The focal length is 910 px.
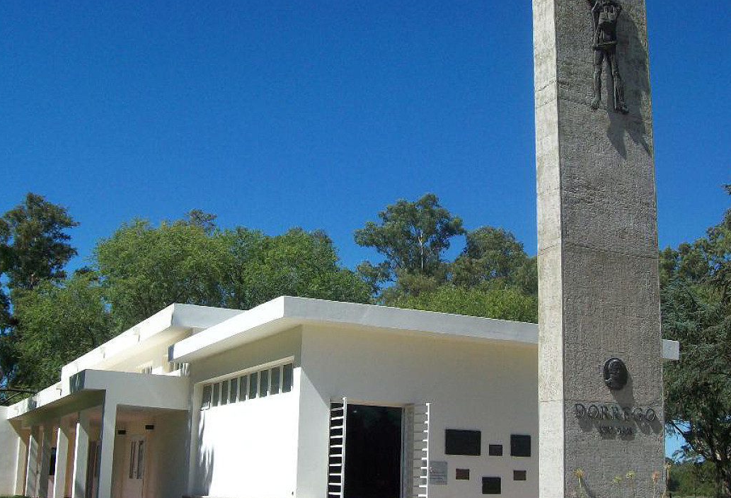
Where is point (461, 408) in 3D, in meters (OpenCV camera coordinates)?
(1.72, 2.86, 16.46)

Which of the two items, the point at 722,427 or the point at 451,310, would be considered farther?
the point at 451,310

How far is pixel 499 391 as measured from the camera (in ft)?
55.7

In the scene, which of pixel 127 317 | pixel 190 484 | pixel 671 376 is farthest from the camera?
pixel 127 317

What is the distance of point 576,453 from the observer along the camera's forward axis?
12.6 m

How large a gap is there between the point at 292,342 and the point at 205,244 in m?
31.2

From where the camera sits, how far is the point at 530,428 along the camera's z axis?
17.2 metres

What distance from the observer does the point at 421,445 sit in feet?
51.7

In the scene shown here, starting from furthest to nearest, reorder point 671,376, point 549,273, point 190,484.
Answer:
1. point 671,376
2. point 190,484
3. point 549,273

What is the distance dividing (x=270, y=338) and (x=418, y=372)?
282cm

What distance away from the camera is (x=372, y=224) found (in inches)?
2583

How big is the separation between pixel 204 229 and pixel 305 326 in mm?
44975

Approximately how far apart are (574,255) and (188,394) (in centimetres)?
1098

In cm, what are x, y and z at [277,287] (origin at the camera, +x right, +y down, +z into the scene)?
(-430, 187, 4480)

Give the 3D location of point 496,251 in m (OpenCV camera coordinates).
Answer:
(8.93, 0.19, 62.32)

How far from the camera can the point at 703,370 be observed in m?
25.2

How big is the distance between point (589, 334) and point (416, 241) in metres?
52.5

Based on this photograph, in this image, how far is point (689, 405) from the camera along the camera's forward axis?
1068 inches

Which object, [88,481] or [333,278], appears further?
[333,278]

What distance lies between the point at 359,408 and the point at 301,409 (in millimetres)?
1117

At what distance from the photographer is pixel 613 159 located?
1394 cm

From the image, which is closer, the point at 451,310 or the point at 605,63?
the point at 605,63

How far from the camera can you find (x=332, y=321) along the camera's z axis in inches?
594
